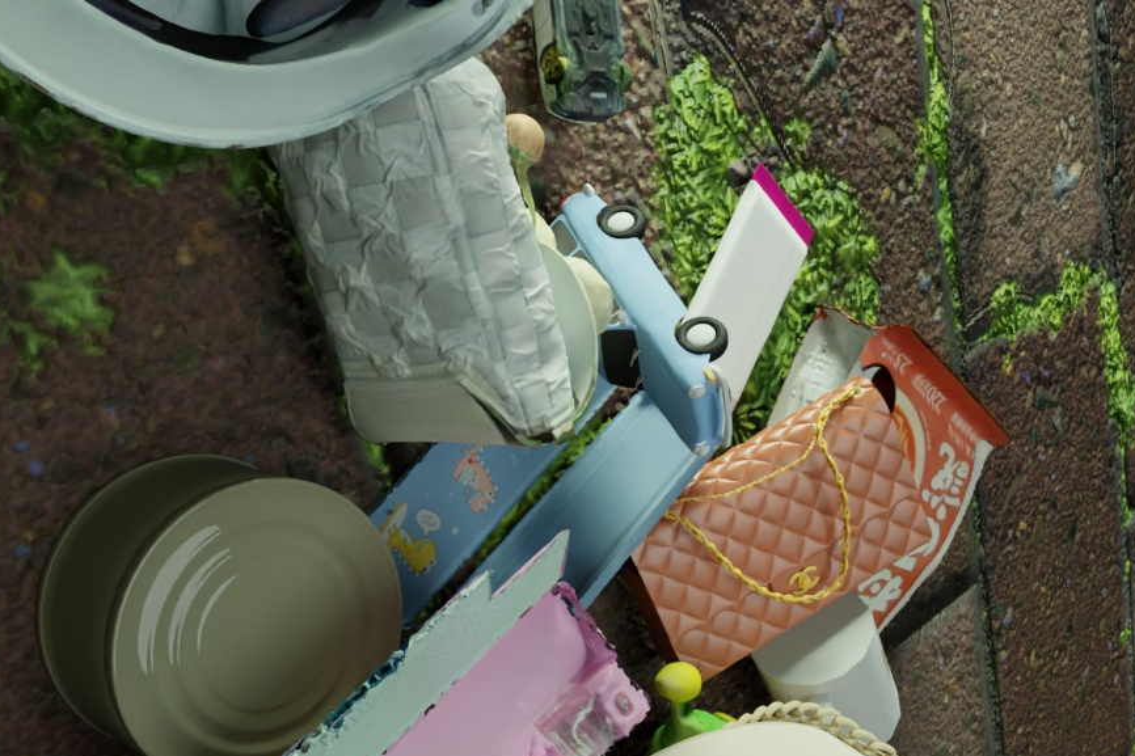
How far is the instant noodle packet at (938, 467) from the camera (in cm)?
78.6
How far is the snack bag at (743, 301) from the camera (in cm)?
71.0
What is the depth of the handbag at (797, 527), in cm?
68.7
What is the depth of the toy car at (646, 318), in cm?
58.1
